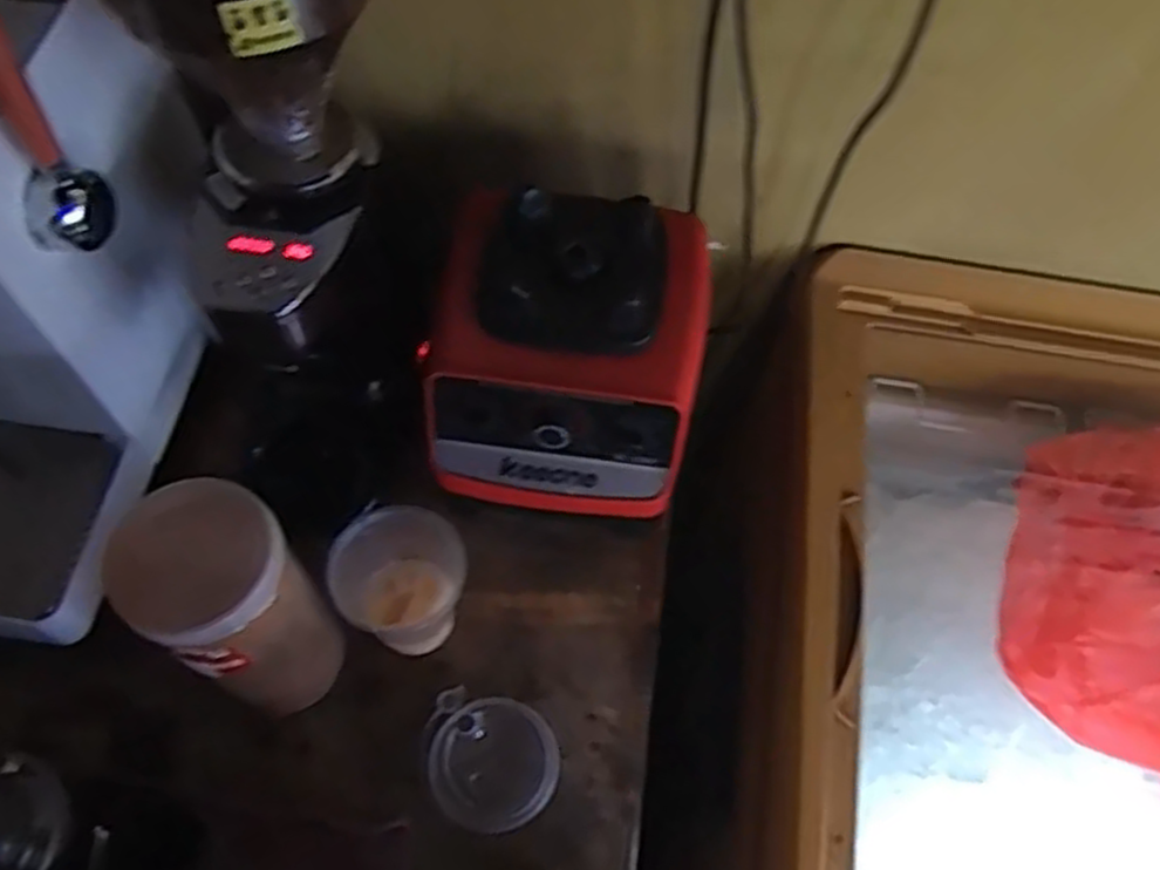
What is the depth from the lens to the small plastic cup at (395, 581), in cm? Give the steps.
Opposite edges: (401, 505), (402, 654)
Physical size parallel to the image plane: about 10.3 cm
Size in the image = sqrt((402 - 401)^2 + (654 - 505)^2) = 149 px
Focal length: about 910 px
Depth = focal length * physical size / size in the image = 910 * 10.3 / 149 = 62.9 cm
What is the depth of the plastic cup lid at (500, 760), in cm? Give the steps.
Opposite edges: (492, 697), (492, 834)
Physical size parallel to the image plane: about 9.5 cm
Size in the image = 834 - 697 = 137 px
Depth = focal length * physical size / size in the image = 910 * 9.5 / 137 = 63.1 cm
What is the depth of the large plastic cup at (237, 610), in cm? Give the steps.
Opposite edges: (119, 522), (342, 665)
Physical size parallel to the image plane: about 16.8 cm
Size in the image = sqrt((342 - 119)^2 + (665 - 522)^2) = 265 px
Depth = focal length * physical size / size in the image = 910 * 16.8 / 265 = 57.7 cm
